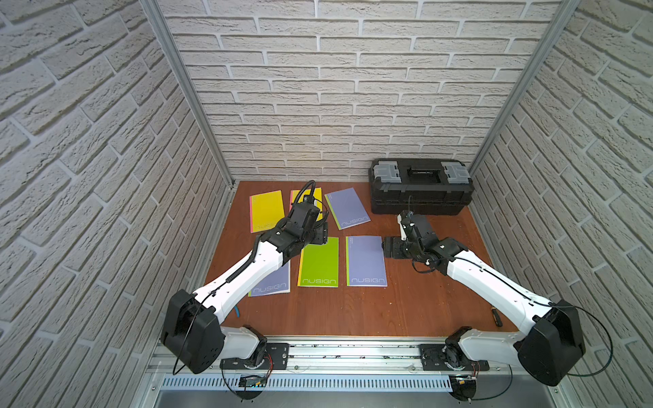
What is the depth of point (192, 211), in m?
0.949
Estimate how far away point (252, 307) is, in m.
0.854
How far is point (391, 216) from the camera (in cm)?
110.7
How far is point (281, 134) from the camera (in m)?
1.069
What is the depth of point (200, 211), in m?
1.012
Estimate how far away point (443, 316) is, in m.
0.839
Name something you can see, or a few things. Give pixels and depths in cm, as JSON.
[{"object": "black plastic toolbox", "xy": [433, 186], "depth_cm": 98.1}, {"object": "white ventilation grille strip", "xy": [335, 383], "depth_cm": 71.8}]
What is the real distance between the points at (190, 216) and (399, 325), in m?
0.853
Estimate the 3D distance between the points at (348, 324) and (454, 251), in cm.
44.7
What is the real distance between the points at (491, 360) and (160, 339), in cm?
95.1
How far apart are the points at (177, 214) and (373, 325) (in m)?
0.774
